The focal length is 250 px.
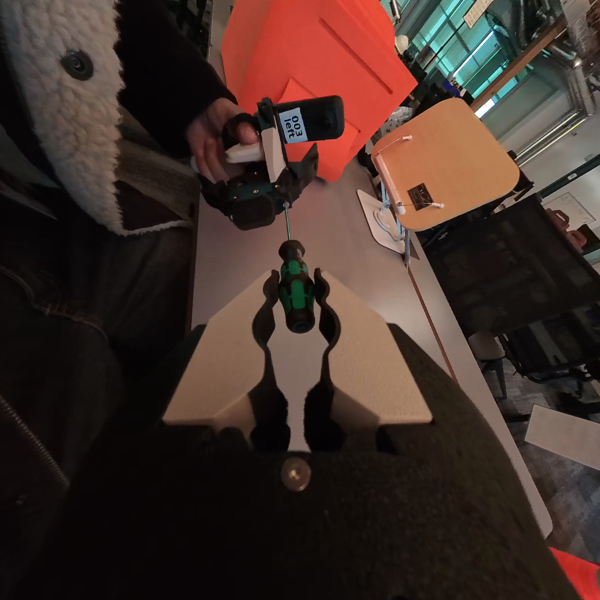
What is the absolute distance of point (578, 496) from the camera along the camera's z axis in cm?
227.1

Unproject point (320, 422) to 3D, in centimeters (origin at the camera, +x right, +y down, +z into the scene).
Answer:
(2.6, 15.7, 32.4)

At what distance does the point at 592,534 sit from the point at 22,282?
150.40 inches

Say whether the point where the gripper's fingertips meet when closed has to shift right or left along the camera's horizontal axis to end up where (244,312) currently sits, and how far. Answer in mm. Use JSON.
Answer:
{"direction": "left", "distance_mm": 22}

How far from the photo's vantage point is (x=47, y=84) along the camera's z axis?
0.447 ft

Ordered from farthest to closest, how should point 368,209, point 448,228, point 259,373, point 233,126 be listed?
point 448,228 → point 368,209 → point 233,126 → point 259,373

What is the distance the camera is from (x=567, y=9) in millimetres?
3829

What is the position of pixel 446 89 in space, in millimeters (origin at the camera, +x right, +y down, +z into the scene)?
(2379, -3432, 4099)

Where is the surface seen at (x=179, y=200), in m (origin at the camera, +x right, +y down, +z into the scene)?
(-0.608, -0.501, 1.271)

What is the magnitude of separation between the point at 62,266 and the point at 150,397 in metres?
0.281

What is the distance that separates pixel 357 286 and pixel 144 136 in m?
1.507

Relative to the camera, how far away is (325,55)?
43.8cm

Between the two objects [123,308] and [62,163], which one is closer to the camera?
[62,163]

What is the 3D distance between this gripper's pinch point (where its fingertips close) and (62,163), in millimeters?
178

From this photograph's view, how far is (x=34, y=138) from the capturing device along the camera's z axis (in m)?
0.160

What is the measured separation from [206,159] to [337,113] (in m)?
0.169

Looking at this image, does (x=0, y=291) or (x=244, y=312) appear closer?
(x=244, y=312)

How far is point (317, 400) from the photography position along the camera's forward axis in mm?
342

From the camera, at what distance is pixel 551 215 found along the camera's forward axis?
0.913 metres

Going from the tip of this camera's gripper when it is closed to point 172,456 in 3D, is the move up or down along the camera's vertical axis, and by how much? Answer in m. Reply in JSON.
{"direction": "down", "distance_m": 0.050}

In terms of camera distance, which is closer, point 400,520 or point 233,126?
point 400,520

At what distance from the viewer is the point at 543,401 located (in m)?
2.912

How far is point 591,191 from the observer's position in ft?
16.080

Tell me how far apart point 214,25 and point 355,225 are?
778 millimetres

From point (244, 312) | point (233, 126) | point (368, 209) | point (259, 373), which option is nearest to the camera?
point (259, 373)

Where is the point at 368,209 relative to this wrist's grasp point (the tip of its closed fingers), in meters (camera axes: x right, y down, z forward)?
(0.210, -0.261, 0.619)

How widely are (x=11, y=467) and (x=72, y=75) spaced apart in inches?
9.67
